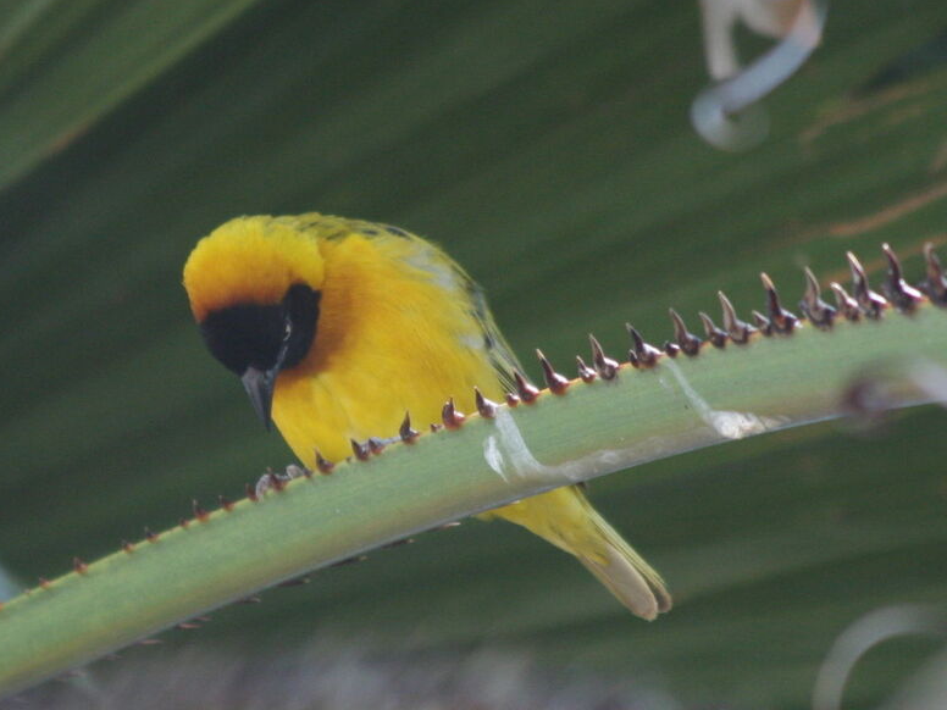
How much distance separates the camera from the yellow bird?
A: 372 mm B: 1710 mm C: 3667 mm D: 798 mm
A
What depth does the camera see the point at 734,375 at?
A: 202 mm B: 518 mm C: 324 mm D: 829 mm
A
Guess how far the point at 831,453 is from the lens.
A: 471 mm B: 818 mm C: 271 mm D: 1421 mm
C
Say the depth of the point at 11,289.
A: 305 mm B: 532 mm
A
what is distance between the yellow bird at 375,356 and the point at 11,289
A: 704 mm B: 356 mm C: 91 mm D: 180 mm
C
